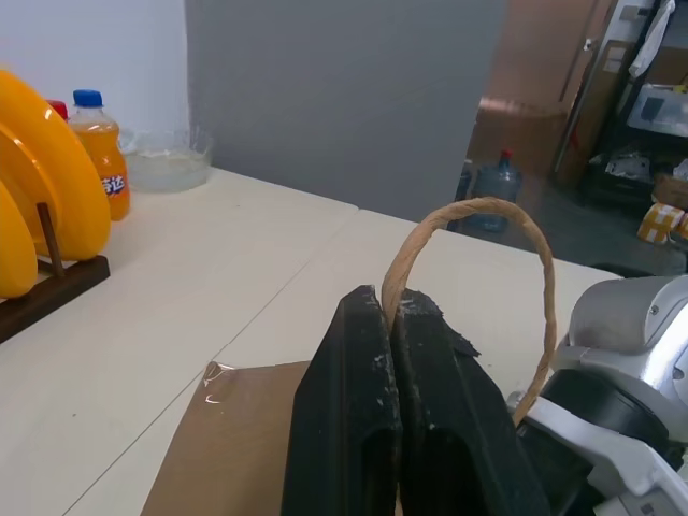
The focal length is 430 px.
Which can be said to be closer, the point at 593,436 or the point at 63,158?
the point at 593,436

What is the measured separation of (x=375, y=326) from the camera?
2.87 inches

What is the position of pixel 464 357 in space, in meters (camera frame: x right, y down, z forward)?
(0.019, 0.016, 0.069)

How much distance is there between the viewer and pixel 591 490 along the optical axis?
0.164 metres

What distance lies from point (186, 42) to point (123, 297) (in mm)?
530

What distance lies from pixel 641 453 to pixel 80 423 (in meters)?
0.331

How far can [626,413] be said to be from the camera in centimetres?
16.9

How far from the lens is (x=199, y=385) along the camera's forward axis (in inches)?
13.31

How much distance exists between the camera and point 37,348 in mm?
351

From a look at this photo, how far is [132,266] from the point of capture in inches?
18.29

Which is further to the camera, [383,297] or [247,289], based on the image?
[247,289]

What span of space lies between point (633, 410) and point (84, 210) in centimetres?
40.4

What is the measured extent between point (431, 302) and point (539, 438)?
12.2 cm

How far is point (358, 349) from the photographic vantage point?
0.068m

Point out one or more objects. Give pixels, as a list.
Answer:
- cord handle (482, 204)

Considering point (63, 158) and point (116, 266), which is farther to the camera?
point (116, 266)

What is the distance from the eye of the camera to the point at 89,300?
409mm

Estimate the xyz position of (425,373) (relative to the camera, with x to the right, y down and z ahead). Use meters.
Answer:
(0.012, 0.017, 0.063)
